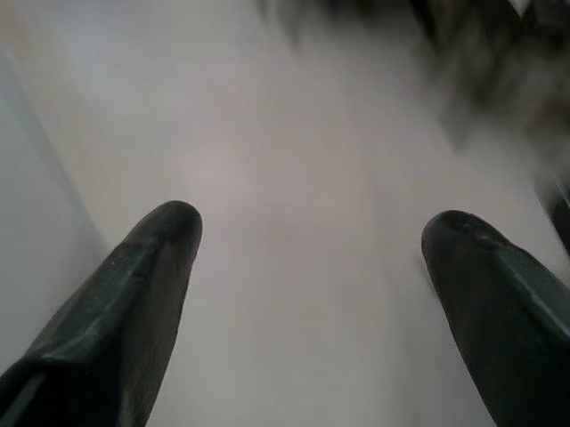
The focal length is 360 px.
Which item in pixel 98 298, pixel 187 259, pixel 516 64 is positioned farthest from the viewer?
pixel 516 64

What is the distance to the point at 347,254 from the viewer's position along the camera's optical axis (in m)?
0.798

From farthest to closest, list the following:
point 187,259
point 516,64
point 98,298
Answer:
point 516,64 → point 187,259 → point 98,298

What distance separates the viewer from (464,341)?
0.262 ft

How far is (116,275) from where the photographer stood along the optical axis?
0.206ft

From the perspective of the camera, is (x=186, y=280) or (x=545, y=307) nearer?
(x=545, y=307)

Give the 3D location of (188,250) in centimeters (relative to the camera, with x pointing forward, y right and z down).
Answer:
(9.1, -2.5, 0.9)

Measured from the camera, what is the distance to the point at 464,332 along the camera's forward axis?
3.14 inches

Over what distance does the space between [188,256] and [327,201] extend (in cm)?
73.7

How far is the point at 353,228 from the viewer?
2.652 ft

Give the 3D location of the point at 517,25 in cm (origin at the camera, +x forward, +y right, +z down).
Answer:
(88.7, 56.2, -46.1)

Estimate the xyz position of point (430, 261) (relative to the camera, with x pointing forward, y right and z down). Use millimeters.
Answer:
(96, 38, 13)

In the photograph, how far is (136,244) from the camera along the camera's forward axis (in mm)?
71

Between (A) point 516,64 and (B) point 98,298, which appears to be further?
(A) point 516,64

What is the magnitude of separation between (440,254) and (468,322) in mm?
18

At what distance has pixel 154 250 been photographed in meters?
0.070

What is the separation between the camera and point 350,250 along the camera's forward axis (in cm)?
79.9

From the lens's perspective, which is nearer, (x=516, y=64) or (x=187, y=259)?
(x=187, y=259)

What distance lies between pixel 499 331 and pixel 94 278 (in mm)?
74

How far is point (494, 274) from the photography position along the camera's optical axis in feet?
0.226
